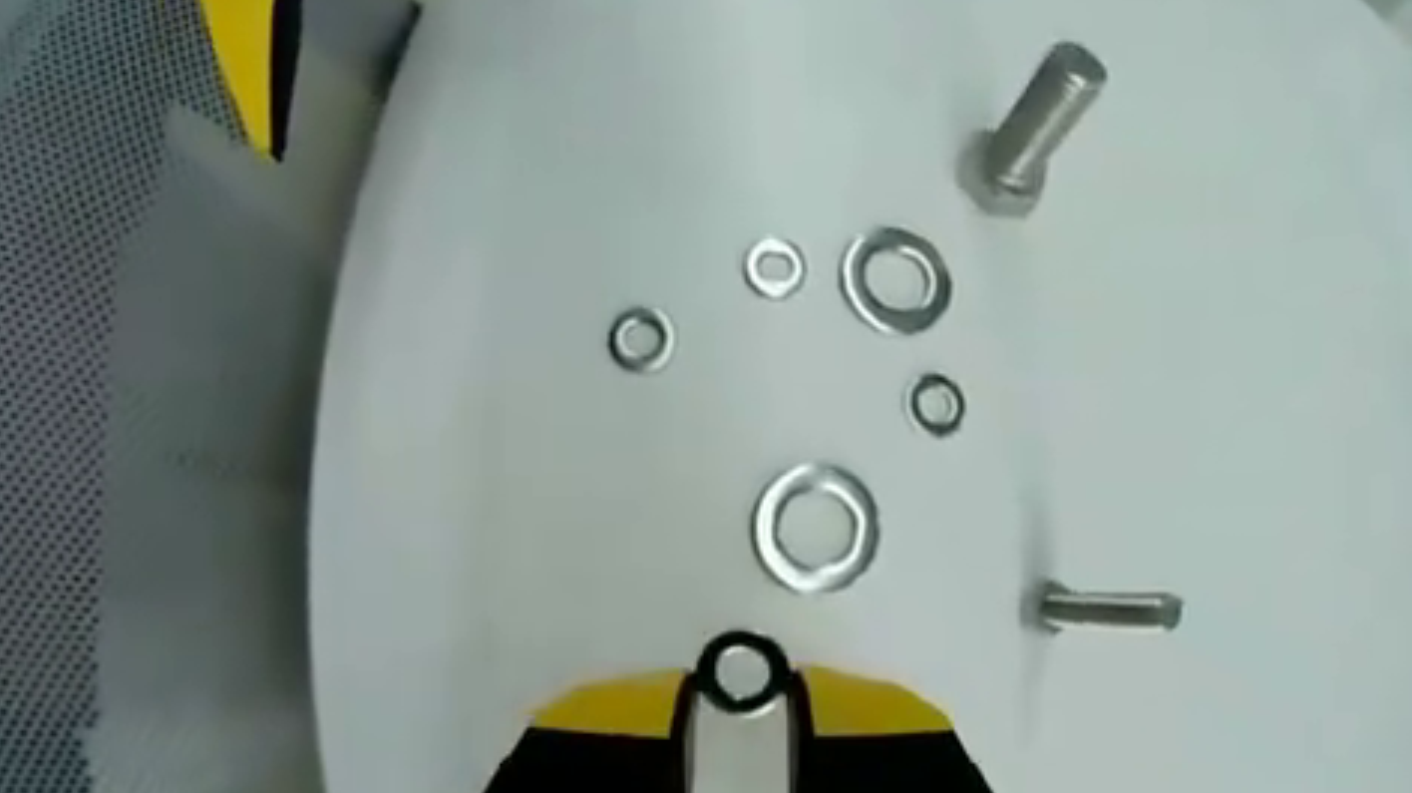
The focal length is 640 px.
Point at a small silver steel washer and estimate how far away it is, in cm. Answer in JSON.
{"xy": [806, 477], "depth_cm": 17.6}
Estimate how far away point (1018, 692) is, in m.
0.159
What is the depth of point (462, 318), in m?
0.188
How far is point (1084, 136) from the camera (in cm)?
21.4
